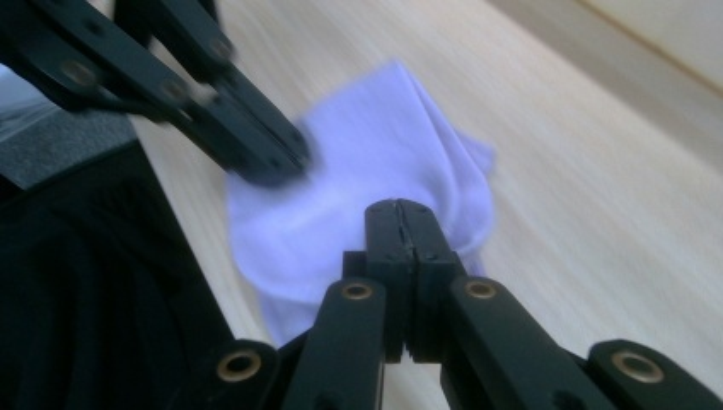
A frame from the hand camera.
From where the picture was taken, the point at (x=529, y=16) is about 174 millimeters away.
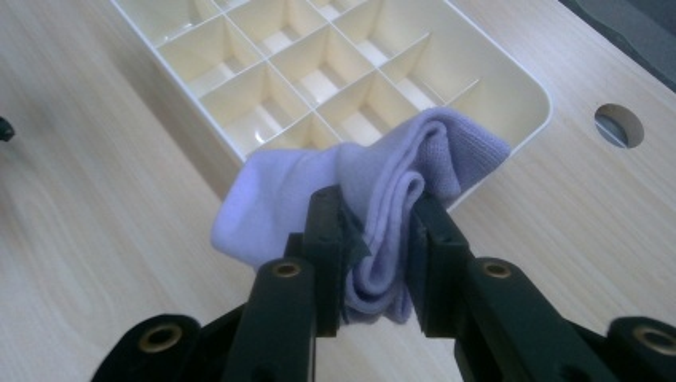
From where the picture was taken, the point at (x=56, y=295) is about 242 millimeters away.
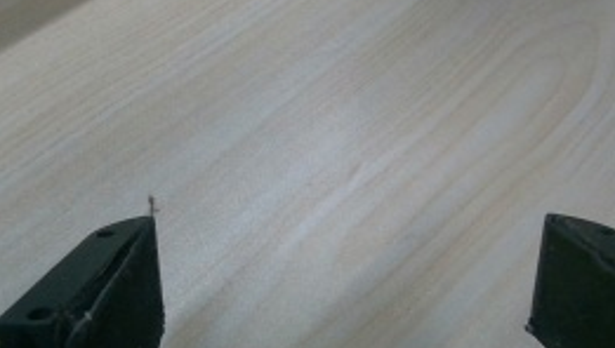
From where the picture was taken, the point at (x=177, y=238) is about 123 millimeters away.
